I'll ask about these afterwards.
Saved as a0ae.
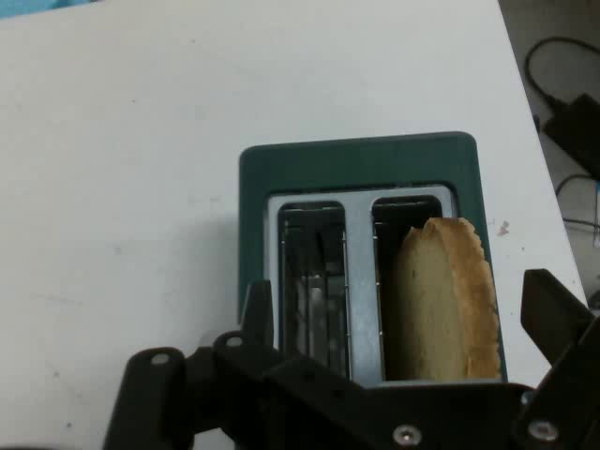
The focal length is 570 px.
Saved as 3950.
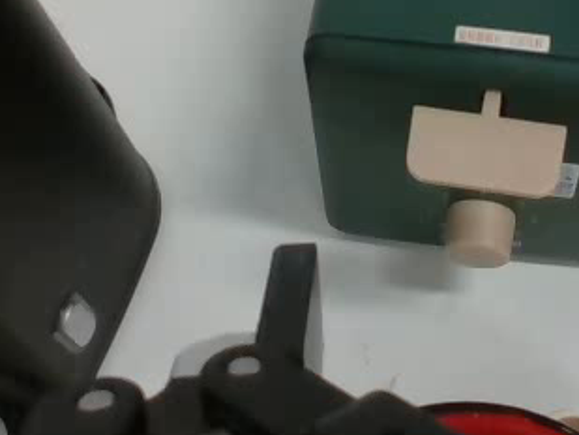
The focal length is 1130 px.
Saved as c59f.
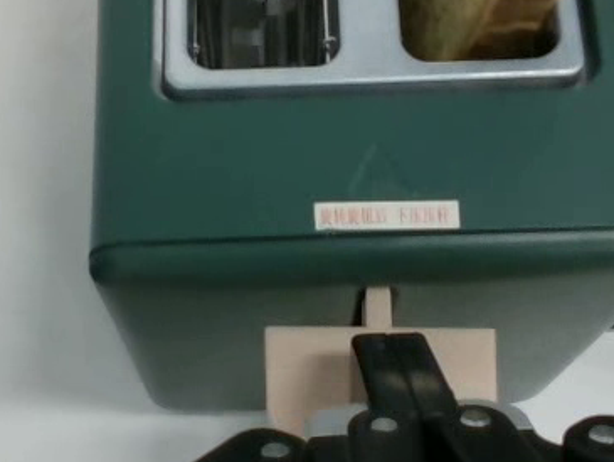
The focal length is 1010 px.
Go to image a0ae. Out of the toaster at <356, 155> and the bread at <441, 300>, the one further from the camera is the toaster.
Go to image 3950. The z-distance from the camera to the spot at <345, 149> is 414 mm.
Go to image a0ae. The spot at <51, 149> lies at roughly 514 mm from the camera.
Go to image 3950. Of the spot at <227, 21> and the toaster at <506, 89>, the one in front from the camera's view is the toaster at <506, 89>.
